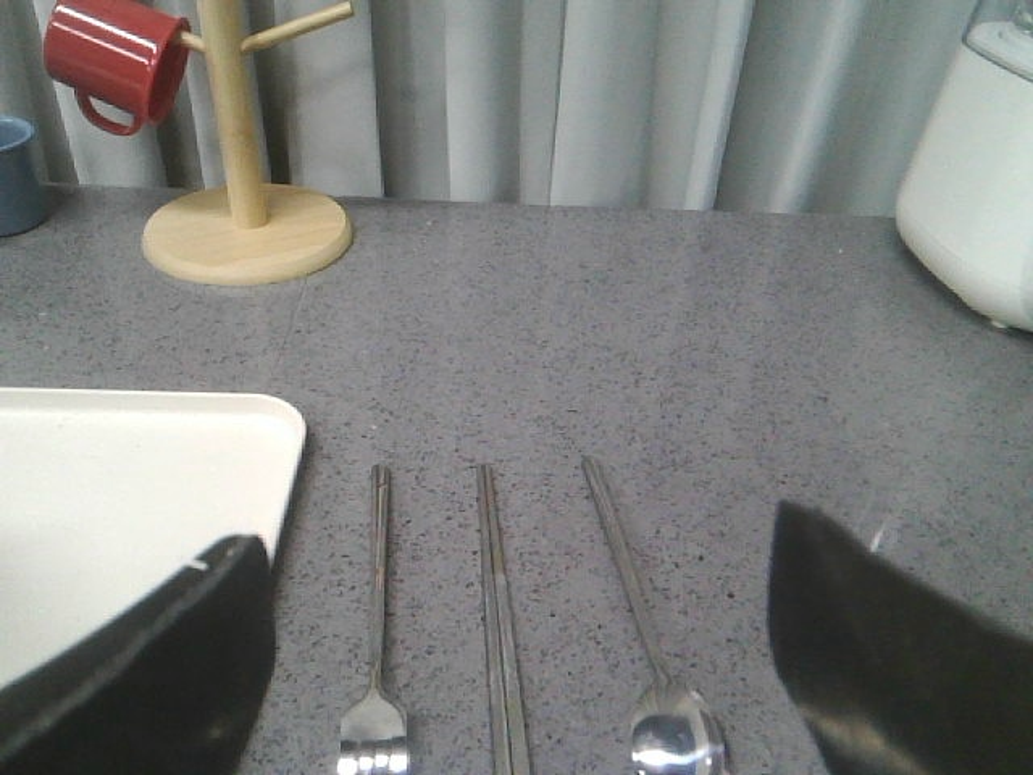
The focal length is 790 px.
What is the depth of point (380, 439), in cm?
43.1
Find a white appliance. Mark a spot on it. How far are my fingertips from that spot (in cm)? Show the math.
Where the fingertips would meet: pixel (532, 587), depth ≈ 11.7 cm
White appliance: pixel (966, 189), depth ≈ 53.7 cm
Forward = object depth − fingertip depth = 53.7 − 11.7 = 42.0 cm
Right of the fingertips ≈ 30.1 cm
Down from the fingertips ≈ -15.2 cm
Straight-line distance = √(forward² + right² + down²) = √(42.0² + 30.1² + (-15.2)²) = 53.9 cm
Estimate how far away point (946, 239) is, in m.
0.556
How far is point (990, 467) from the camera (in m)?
0.443
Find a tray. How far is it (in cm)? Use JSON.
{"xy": [123, 483], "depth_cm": 39.2}
